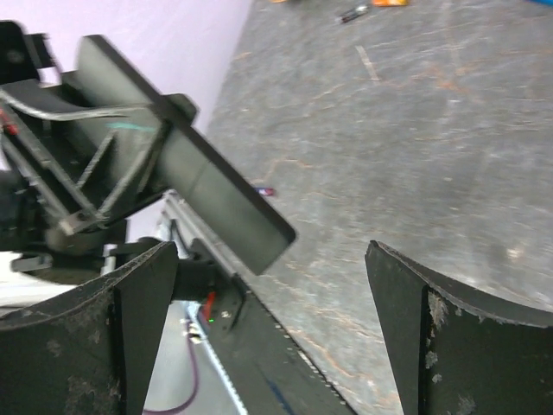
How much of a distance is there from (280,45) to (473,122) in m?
0.355

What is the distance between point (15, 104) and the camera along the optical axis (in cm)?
19.1

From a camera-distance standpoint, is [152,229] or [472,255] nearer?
[472,255]

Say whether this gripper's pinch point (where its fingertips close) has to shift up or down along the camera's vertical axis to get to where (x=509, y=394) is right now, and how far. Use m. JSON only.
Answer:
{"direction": "down", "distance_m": 0.017}

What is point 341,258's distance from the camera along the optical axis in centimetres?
34.8

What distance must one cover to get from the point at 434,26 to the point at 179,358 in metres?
0.589

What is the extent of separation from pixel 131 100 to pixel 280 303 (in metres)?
0.301

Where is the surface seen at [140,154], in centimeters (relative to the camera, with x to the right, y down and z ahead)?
(-6.8, -2.7, 17.0)

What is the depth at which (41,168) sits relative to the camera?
0.209 m

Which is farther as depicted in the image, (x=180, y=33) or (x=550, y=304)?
(x=180, y=33)

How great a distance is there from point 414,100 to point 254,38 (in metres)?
0.392

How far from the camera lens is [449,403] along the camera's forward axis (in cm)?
8.2

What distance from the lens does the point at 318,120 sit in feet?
1.383

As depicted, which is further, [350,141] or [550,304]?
[350,141]

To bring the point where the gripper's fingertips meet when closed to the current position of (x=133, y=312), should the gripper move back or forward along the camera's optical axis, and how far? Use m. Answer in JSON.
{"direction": "back", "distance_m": 0.045}

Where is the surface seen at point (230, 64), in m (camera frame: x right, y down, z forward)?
(-0.088, -0.284, 0.665)

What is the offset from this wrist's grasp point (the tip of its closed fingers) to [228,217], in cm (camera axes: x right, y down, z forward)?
(-2.1, -1.4, 1.7)

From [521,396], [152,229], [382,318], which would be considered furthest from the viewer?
[152,229]

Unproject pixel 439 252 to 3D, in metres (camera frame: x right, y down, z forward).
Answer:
(0.133, 0.036, 0.271)

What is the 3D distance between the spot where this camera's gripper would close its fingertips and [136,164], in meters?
0.084

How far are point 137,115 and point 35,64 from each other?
0.138 meters

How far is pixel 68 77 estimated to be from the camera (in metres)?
0.208

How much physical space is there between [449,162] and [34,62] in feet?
1.061

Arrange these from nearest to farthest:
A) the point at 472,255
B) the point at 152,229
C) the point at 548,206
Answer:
1. the point at 548,206
2. the point at 472,255
3. the point at 152,229

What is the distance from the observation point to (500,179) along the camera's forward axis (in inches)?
9.71

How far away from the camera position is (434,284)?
0.095m

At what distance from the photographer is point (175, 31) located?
2.128 feet
